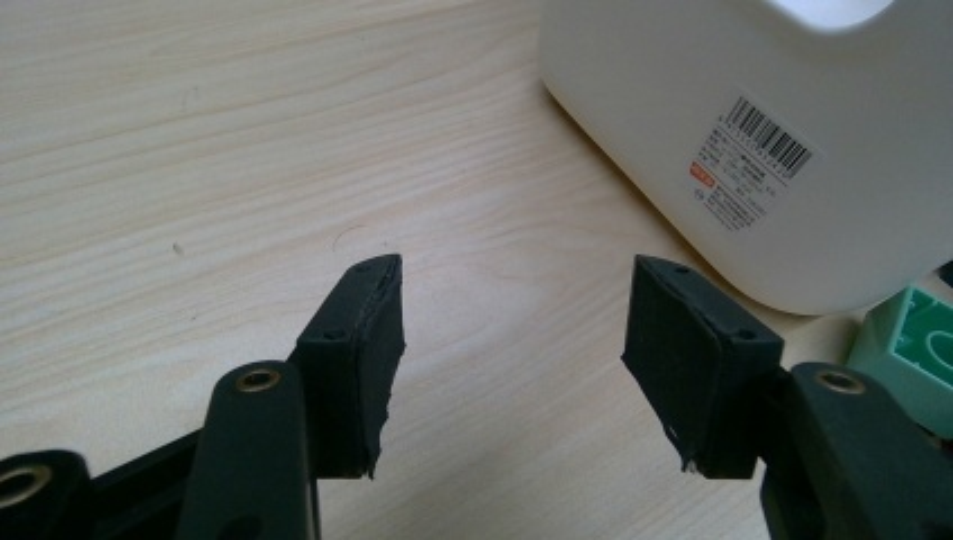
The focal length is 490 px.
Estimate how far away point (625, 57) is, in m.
0.162
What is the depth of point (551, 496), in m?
0.132
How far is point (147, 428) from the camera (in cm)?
13.4
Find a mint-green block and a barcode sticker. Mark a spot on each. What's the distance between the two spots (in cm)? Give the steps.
Mint-green block: pixel (902, 354), depth ≈ 14.4 cm
Barcode sticker: pixel (751, 158), depth ≈ 13.4 cm
Gap across the image ≈ 7.6 cm
Depth gap = 14.4 - 13.4 = 1.0 cm
Straight-line distance = √(gap across the image² + depth gap²) = √(7.6² + 1.0²) = 7.7 cm
